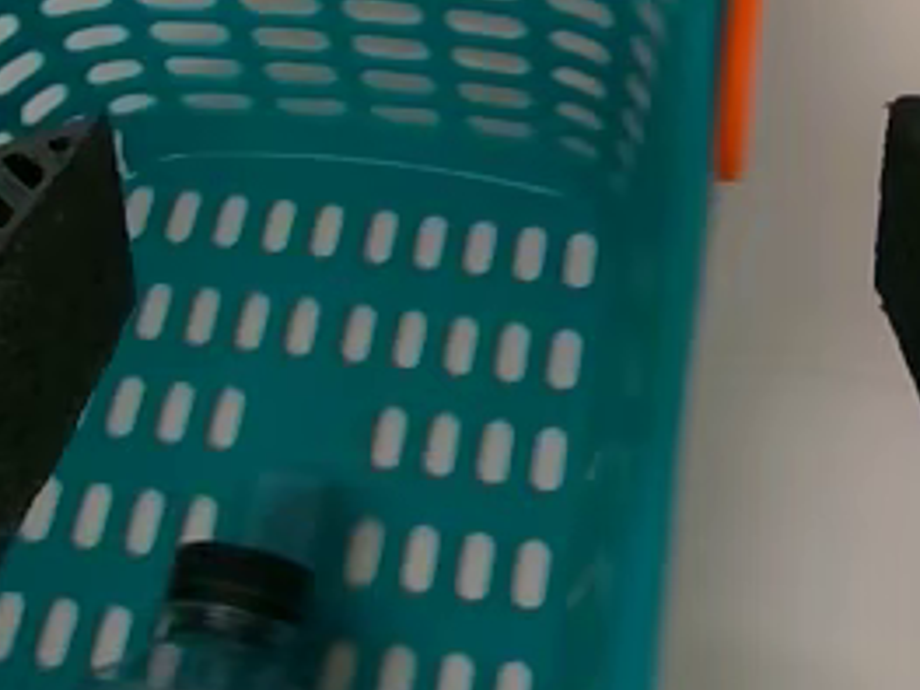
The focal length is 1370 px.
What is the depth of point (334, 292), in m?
0.482
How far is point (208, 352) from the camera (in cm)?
47.3
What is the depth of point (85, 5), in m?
0.447
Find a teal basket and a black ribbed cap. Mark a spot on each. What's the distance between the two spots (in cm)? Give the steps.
Teal basket: pixel (390, 12), depth ≈ 44.6 cm
Black ribbed cap: pixel (239, 576), depth ≈ 38.7 cm
Offset across the image ≈ 16.9 cm
Depth offset = 44.6 - 38.7 = 5.9 cm
Distance = √(offset across the image² + depth offset²) = √(16.9² + 5.9²) = 17.9 cm
